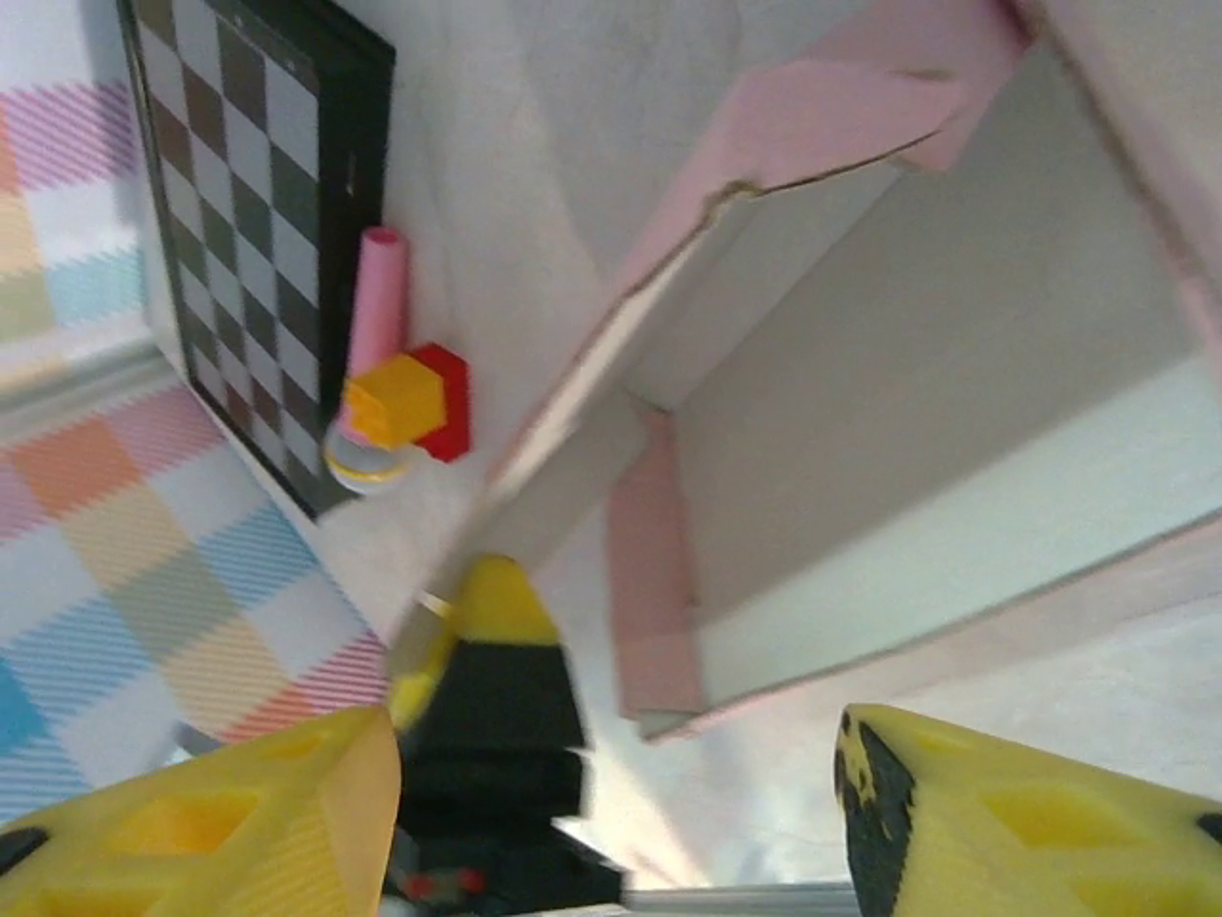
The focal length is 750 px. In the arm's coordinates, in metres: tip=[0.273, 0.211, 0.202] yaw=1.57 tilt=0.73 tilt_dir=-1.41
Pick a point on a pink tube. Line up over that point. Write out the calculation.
Pink tube: pixel (379, 314)
Going straight down, the gripper lands at: (1053, 311)
Error right in the picture ≈ -0.316 m
Error up in the picture ≈ -0.071 m
Picture right, in the arm's axes = (cos(yaw), sin(yaw)) = (cos(1.57), sin(1.57)) = (0.001, 1.000)
Picture up, in the arm's axes = (-sin(yaw), cos(yaw)) = (-1.000, 0.001)
Move = error right × picture right + error up × picture up = -0.316 × (0.001, 1.000) + (-0.071) × (-1.000, 0.001) = (0.071, -0.316) m
Target = tip + move = (0.273, 0.211) + (0.071, -0.316) = (0.344, -0.105) m
Length of the move = √(0.071² + (-0.316)²) = 0.324 m
Lined up to begin with (within 0.02 m)? 0.324 ≥ 0.02, so no
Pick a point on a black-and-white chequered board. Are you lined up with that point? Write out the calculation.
Black-and-white chequered board: pixel (270, 153)
Going straight down, the gripper lands at: (1053, 311)
Error right in the picture ≈ -0.351 m
Error up in the picture ≈ 0.013 m
Picture right, in the arm's axes = (cos(yaw), sin(yaw)) = (cos(1.57), sin(1.57)) = (0.001, 1.000)
Picture up, in the arm's axes = (-sin(yaw), cos(yaw)) = (-1.000, 0.001)
Move = error right × picture right + error up × picture up = -0.351 × (0.001, 1.000) + 0.013 × (-1.000, 0.001) = (-0.013, -0.351) m
Target = tip + move = (0.273, 0.211) + (-0.013, -0.351) = (0.260, -0.140) m
Length of the move = √((-0.013)² + (-0.351)²) = 0.351 m
Lined up (within 0.02 m)? 0.351 ≥ 0.02, so no
